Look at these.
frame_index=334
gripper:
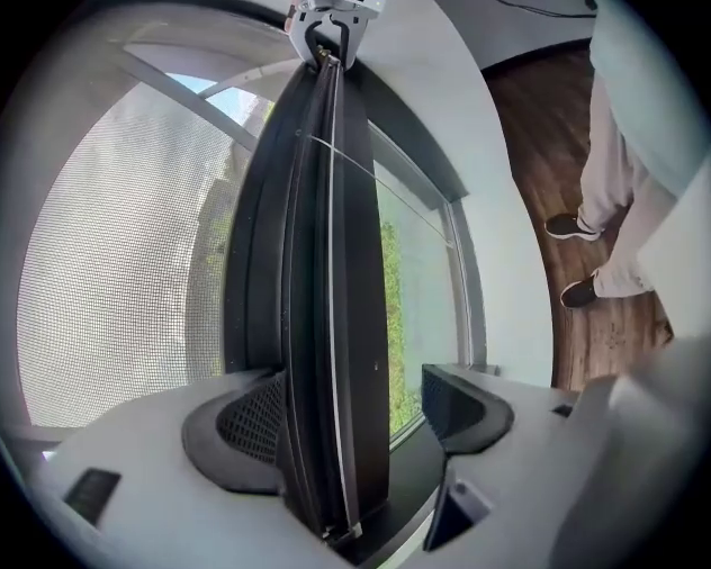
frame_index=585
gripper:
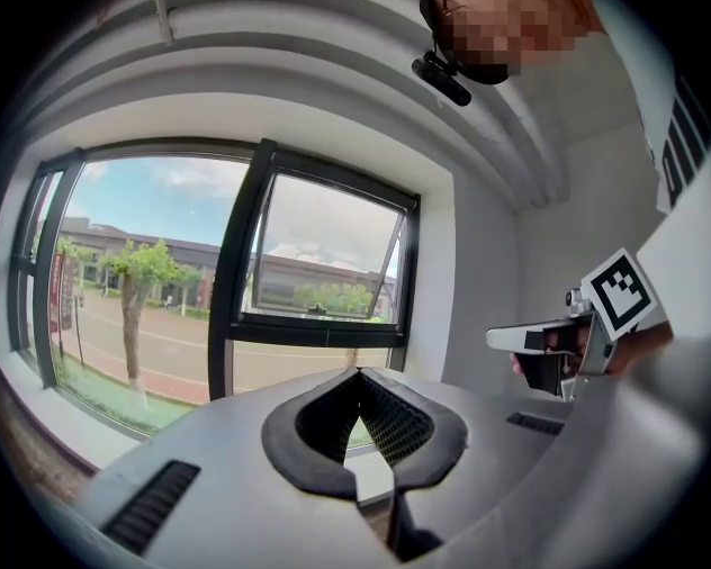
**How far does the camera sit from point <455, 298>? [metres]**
Roughly 0.689m

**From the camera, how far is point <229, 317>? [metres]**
Roughly 0.587m

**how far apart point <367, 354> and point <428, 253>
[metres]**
Roughly 0.663m

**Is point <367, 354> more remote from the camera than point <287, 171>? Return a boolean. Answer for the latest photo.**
True

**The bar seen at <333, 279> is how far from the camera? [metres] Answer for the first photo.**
Roughly 0.125m

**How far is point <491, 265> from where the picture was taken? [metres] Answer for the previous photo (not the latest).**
Roughly 0.669m

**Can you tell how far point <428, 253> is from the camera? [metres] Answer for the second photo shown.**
Roughly 0.867m

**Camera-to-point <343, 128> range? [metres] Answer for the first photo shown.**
Roughly 0.164m

